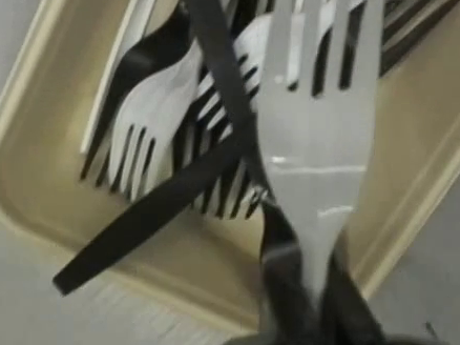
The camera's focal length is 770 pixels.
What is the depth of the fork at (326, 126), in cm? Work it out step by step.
Actual span ≈ 2.7 cm
Edge pixels: (257, 119), (373, 131)
Span in pixels = √((373 - 257)² + (131 - 119)²) = 117 px
Distance = focal length × actual span / span in pixels = 770 × 2.7 / 117 = 17.8 cm
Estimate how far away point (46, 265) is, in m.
0.328
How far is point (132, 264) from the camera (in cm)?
27.6
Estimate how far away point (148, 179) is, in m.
0.283
